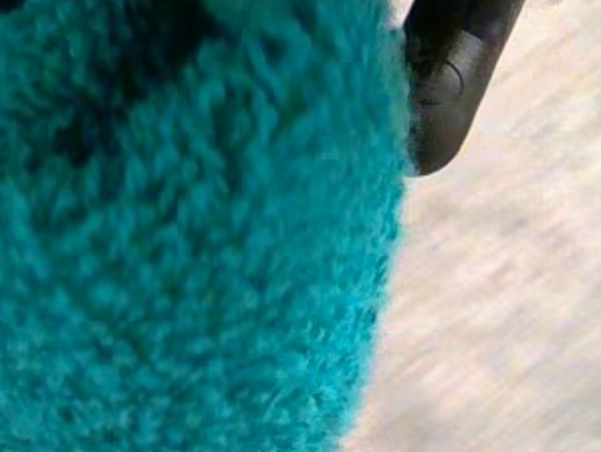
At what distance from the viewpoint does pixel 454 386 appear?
1.621ft

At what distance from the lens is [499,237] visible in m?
0.503

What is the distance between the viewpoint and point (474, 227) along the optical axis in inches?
19.91

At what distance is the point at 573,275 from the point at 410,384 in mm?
114

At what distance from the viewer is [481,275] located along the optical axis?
50.1 centimetres

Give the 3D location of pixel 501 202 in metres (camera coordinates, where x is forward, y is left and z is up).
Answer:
(0.506, -0.119, 0.015)

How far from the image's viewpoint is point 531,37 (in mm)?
518

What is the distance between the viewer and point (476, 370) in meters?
0.494

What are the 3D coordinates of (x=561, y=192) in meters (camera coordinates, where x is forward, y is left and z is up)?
(0.502, -0.153, 0.021)

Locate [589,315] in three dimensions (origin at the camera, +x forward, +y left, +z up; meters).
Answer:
(0.491, -0.163, -0.050)

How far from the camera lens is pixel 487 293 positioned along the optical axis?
499 millimetres

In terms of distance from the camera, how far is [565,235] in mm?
499

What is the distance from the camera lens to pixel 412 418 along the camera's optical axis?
49.4 cm
